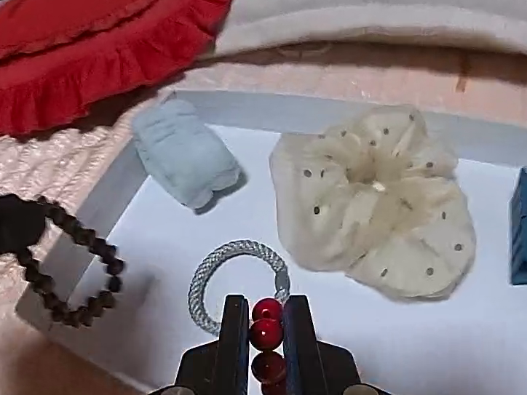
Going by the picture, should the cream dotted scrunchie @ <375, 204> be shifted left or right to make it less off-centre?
left
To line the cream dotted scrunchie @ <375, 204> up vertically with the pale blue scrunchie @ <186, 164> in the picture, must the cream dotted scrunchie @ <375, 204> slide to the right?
no
